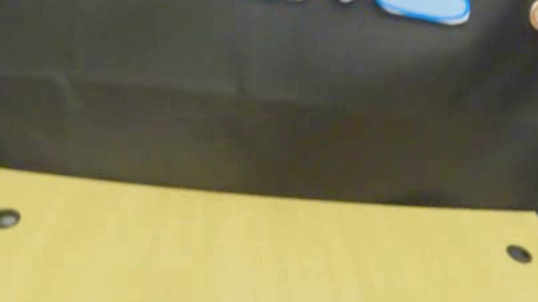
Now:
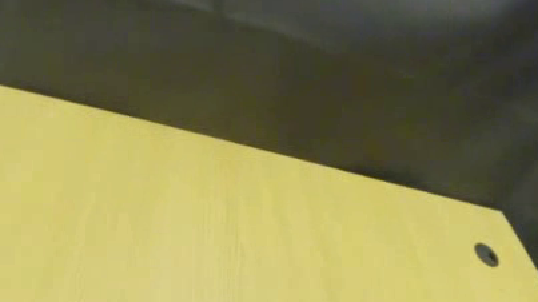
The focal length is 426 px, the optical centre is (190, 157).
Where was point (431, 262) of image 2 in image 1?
[466, 271]
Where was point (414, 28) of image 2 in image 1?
[407, 72]
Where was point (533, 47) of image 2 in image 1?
[518, 58]
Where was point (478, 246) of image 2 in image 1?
[510, 248]
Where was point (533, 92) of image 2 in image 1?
[533, 99]
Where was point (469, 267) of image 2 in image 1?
[503, 269]
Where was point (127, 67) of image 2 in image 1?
[180, 149]
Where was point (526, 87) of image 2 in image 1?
[525, 96]
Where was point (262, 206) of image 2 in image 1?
[308, 246]
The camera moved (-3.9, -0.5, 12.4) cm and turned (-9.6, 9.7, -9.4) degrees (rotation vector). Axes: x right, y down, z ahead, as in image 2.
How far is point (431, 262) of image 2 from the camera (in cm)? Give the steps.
Same point in image 1: (466, 271)
Lens distortion: too large to triangulate
Depth by eye ~ 52.2 cm
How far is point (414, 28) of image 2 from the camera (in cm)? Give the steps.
Same point in image 1: (407, 72)
Lens distortion: too large to triangulate
Depth by eye ~ 51.4 cm
